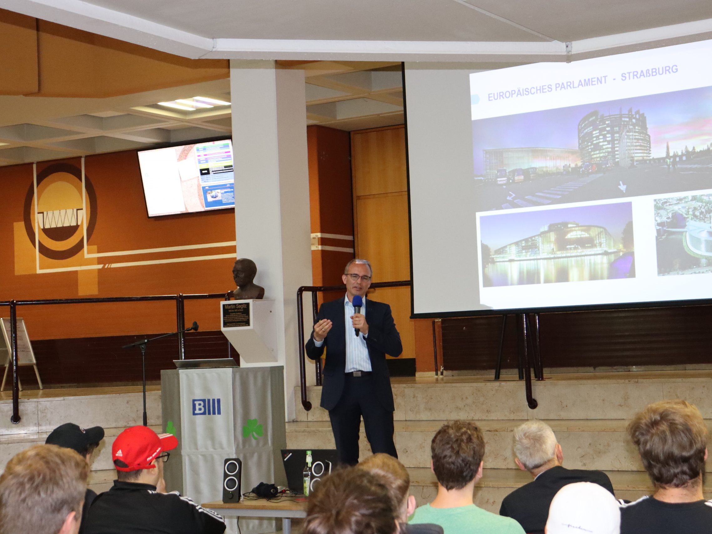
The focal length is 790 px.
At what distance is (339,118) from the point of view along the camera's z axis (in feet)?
30.4

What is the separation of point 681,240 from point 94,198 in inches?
315

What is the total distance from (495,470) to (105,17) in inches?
146

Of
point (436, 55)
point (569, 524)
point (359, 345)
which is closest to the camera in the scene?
point (569, 524)

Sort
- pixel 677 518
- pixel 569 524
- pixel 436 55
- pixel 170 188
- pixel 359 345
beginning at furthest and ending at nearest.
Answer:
pixel 170 188 > pixel 359 345 > pixel 436 55 > pixel 677 518 > pixel 569 524

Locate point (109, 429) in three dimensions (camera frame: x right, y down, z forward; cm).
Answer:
(-211, 139, 679)

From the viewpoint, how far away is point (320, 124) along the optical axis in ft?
31.0

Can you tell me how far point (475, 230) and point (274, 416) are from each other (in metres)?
1.93

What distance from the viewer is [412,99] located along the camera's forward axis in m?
5.57

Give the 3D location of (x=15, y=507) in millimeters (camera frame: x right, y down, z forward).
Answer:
(-799, 564, 1868)

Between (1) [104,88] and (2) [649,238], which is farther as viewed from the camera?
(1) [104,88]

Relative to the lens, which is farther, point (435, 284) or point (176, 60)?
point (176, 60)

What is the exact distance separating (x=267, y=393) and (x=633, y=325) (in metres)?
3.32

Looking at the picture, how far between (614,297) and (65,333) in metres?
7.88

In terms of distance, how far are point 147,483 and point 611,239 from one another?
10.4 feet

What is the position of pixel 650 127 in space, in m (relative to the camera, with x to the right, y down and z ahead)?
(1.77, -0.84, 4.73)

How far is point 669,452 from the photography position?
2.13 meters

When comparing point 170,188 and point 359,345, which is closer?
point 359,345

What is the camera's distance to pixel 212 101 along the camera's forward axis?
8.53 meters

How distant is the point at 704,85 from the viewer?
4582 millimetres

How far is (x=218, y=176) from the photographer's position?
32.2 feet

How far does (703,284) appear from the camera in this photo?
455 centimetres

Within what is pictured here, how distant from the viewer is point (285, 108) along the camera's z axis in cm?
661
